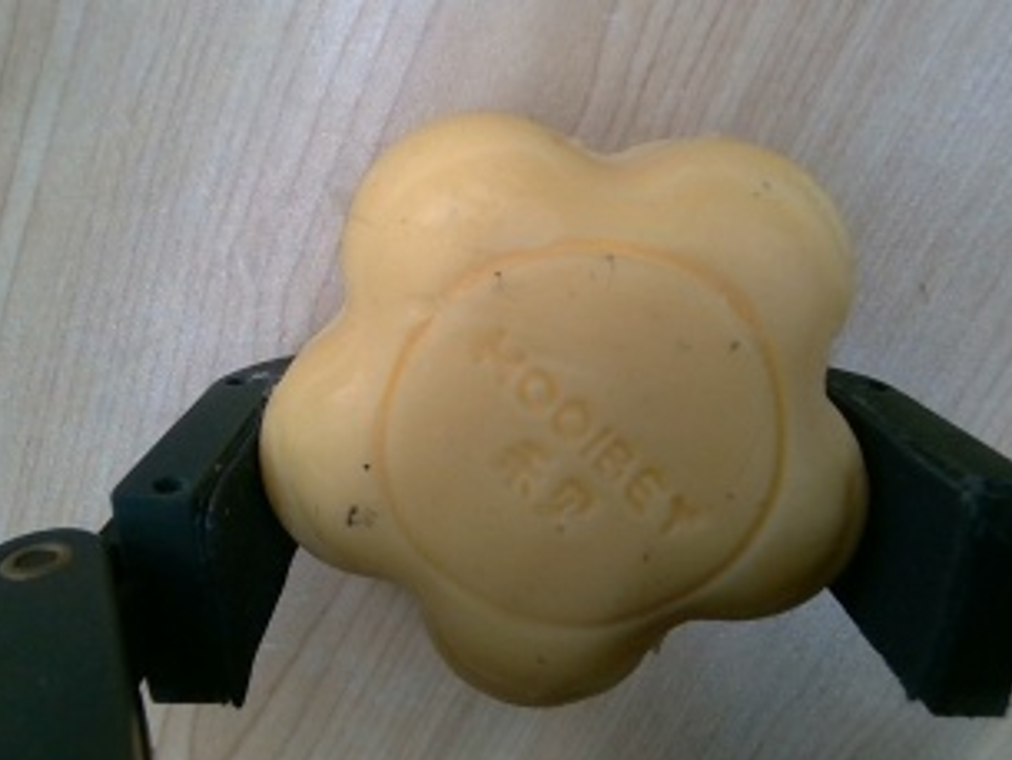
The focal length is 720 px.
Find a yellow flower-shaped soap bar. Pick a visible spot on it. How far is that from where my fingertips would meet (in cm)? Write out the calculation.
Where the fingertips would meet: pixel (535, 411), depth ≈ 11.2 cm
Yellow flower-shaped soap bar: pixel (562, 449), depth ≈ 6.3 cm
Forward = object depth − fingertip depth = 6.3 − 11.2 = -4.9 cm
Right of the fingertips ≈ -0.2 cm
Down from the fingertips ≈ 0.2 cm
Straight-line distance = √(forward² + right² + down²) = √((-4.9)² + (-0.2)² + 0.2²) = 4.9 cm
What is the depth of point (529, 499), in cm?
6.4
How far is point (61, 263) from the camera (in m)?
0.101
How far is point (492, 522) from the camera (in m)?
0.065
